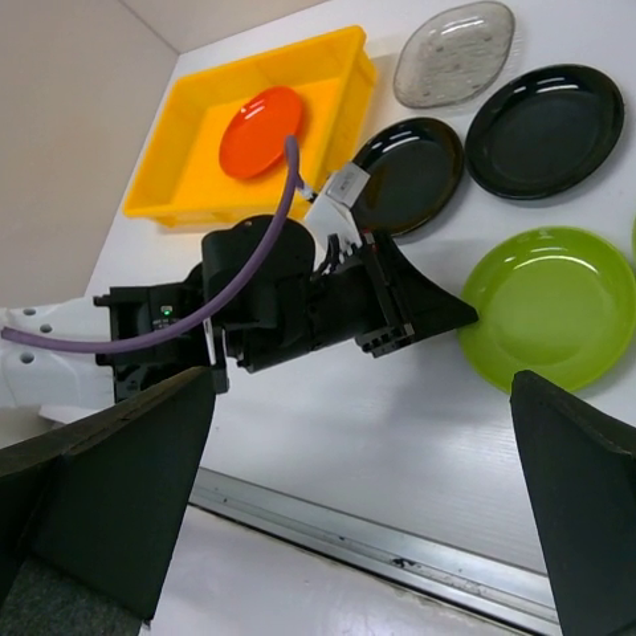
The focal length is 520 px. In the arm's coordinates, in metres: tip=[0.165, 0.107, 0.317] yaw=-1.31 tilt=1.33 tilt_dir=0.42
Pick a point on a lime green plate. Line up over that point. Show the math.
Lime green plate: at (555, 294)
Where the gripper would land: (586, 481)
Offset right in the picture ≈ -0.003 m
Offset up in the picture ≈ 0.154 m
Picture right, in the arm's axes = (cos(yaw), sin(yaw)) = (cos(-1.31), sin(-1.31)) = (0.258, -0.966)
Picture up, in the arm's axes = (-sin(yaw), cos(yaw)) = (0.966, 0.258)
Move = offset right × picture right + offset up × picture up = -0.003 × (0.258, -0.966) + 0.154 × (0.966, 0.258) = (0.148, 0.043) m
Goal = tip + move = (0.165, 0.107) + (0.148, 0.043) = (0.313, 0.150) m
Distance to move = √(0.148² + 0.043²) = 0.154 m
Lined up to begin with (within 0.02 m)? 0.154 ≥ 0.02, so no
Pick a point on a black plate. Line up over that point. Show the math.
Black plate: at (543, 133)
Where the gripper would land: (586, 481)
Offset right in the picture ≈ 0.008 m, ignoring height (the point only appears left of the landing spot because of the viewpoint)
Offset up in the picture ≈ 0.325 m
Picture right, in the arm's axes = (cos(yaw), sin(yaw)) = (cos(-1.31), sin(-1.31)) = (0.258, -0.966)
Picture up, in the arm's axes = (-sin(yaw), cos(yaw)) = (0.966, 0.258)
Move = offset right × picture right + offset up × picture up = 0.008 × (0.258, -0.966) + 0.325 × (0.966, 0.258) = (0.316, 0.076) m
Goal = tip + move = (0.165, 0.107) + (0.316, 0.076) = (0.481, 0.183) m
Distance to move = √(0.316² + 0.076²) = 0.325 m
Lined up to begin with (within 0.02 m)? 0.325 ≥ 0.02, so no
